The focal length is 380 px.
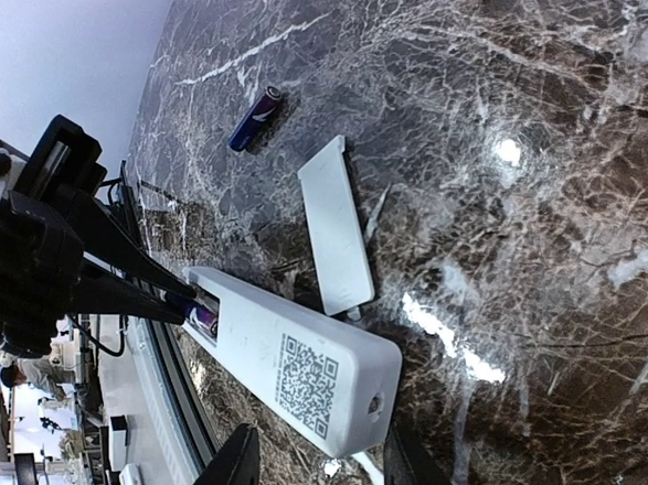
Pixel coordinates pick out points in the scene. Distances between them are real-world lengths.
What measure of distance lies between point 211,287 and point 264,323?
0.051 metres

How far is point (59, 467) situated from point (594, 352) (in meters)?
3.302

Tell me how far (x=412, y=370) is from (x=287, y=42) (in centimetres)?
16.7

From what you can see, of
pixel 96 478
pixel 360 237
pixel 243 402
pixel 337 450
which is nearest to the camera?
pixel 337 450

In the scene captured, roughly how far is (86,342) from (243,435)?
1313 mm

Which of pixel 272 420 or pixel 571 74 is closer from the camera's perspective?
pixel 571 74

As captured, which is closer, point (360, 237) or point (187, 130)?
point (360, 237)

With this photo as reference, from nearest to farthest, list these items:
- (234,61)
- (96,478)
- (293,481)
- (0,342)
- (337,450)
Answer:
(0,342), (337,450), (293,481), (234,61), (96,478)

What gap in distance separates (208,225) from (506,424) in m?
0.206

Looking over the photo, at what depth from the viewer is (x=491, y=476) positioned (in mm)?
78

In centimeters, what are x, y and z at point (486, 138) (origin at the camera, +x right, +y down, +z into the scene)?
(4.3, -2.8, 9.1)

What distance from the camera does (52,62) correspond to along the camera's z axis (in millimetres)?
486

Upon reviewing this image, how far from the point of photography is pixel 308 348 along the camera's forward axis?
10.9 centimetres

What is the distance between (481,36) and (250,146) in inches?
5.42

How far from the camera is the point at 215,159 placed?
237mm

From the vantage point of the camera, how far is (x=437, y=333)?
99mm

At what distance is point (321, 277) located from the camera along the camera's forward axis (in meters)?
0.134

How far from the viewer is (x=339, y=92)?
14.2cm

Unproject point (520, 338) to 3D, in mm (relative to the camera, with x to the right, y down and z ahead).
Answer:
(47, 23, 79)

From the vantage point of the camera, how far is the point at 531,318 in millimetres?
78

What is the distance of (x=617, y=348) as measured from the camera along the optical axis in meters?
0.061

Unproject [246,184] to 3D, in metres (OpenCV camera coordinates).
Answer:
(-0.041, -0.031, 0.197)

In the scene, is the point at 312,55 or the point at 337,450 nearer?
the point at 337,450
